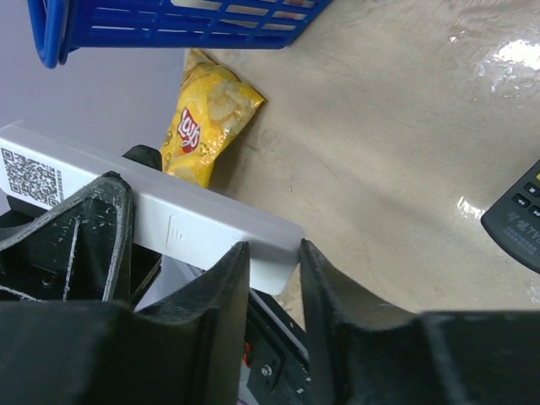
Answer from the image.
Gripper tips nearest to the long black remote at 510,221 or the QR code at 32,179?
The QR code — that one's closer.
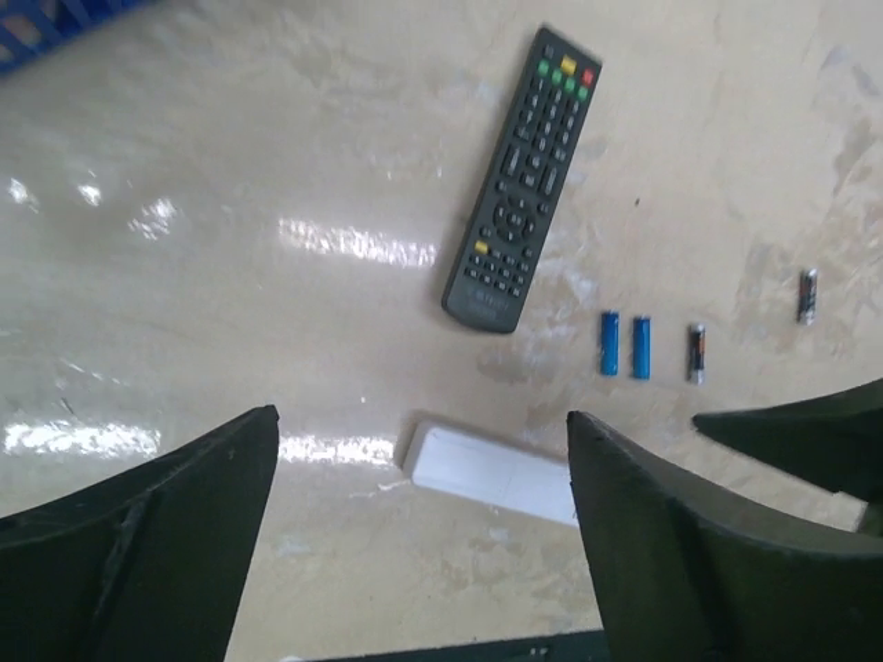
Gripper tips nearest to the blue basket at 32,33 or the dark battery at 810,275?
The blue basket — that one's closer.
